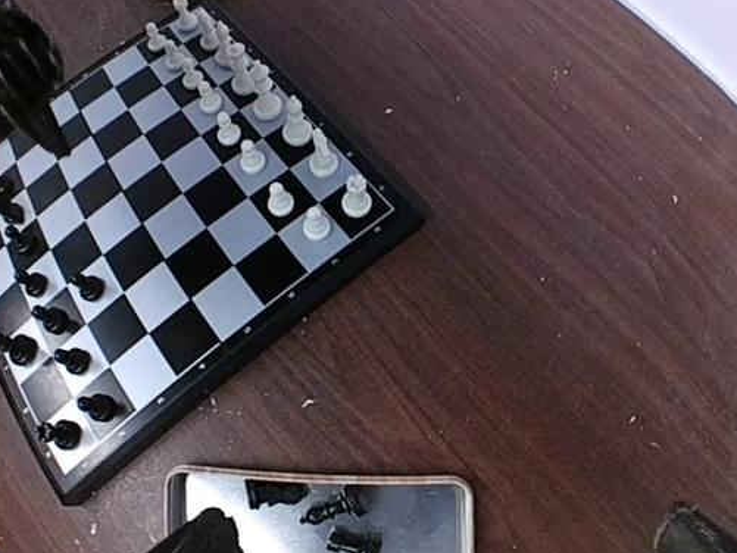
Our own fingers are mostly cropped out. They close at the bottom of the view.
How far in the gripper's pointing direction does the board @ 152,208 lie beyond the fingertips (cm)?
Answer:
20.6
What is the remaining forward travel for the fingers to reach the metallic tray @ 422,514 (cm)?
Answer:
11.6
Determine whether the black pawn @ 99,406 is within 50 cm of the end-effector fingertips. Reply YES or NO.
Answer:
YES.
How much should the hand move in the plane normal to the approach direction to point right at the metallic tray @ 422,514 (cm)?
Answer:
1.1 left / 13.5 down
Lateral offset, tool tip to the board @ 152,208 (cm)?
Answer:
18.1 left
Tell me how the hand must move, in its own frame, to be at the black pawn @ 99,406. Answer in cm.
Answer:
18.8 left / 7.0 down / 11.3 forward
